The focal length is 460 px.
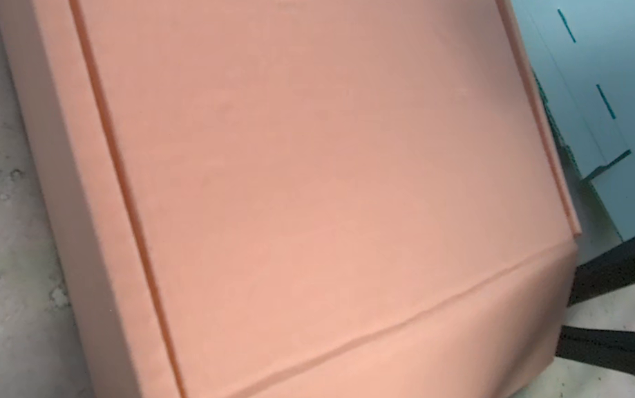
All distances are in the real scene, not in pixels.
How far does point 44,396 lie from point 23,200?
44 millimetres

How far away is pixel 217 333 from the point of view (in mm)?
78

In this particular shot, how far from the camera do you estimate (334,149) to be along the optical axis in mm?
112

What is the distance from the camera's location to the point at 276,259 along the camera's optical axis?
0.301ft

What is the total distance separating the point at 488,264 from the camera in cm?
13.9

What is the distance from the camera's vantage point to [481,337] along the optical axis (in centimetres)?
13.6

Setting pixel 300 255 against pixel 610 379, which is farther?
pixel 610 379

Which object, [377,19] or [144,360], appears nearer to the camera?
[144,360]

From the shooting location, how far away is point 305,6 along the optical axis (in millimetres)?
117

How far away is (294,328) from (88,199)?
1.75 inches

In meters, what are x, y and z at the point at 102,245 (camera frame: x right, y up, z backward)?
(-0.036, -0.007, -0.071)

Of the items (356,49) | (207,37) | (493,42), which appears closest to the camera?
(207,37)

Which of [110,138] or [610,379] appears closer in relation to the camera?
[110,138]

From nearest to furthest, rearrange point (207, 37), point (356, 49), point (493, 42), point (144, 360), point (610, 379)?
point (144, 360) → point (207, 37) → point (356, 49) → point (493, 42) → point (610, 379)

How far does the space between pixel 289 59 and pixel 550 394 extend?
0.620 ft

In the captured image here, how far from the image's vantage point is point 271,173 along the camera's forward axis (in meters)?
0.097

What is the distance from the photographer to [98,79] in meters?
0.078

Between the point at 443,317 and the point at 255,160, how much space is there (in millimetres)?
59

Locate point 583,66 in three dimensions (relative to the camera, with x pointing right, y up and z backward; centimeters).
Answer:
(14.4, 6.7, -31.8)

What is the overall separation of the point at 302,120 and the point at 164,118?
0.034 m

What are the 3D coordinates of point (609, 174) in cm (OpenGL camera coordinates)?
(15.0, 1.0, -29.6)

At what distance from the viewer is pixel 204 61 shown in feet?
0.306

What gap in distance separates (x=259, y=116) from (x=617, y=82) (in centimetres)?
30.7
